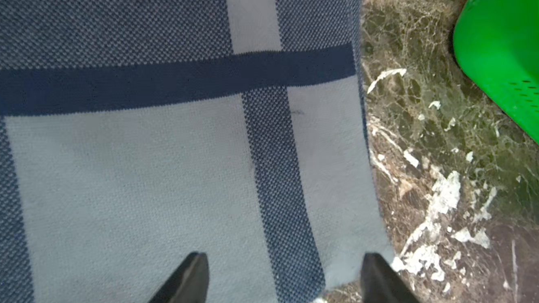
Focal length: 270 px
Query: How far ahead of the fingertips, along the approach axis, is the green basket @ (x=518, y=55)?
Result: 117 mm
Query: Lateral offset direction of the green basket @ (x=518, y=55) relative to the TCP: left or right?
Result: Right
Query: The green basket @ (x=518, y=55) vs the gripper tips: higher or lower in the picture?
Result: Higher
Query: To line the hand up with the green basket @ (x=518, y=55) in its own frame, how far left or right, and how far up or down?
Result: Right by 157 mm / up by 38 mm
